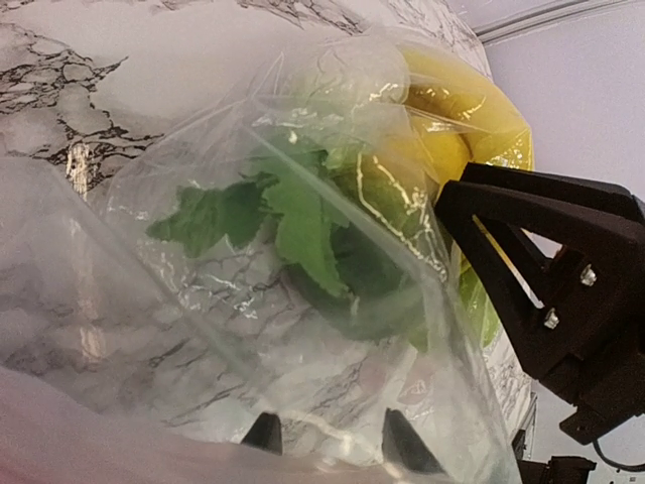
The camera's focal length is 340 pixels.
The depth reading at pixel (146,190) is 0.117 m.
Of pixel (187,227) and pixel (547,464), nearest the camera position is pixel (187,227).
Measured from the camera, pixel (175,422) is 0.114 m away.
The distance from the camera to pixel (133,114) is 0.113 m.
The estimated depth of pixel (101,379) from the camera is 0.097 m.
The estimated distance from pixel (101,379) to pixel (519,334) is 0.151 m.
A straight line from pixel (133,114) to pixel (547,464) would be 0.598 m long.
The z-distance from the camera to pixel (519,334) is 0.108 m.
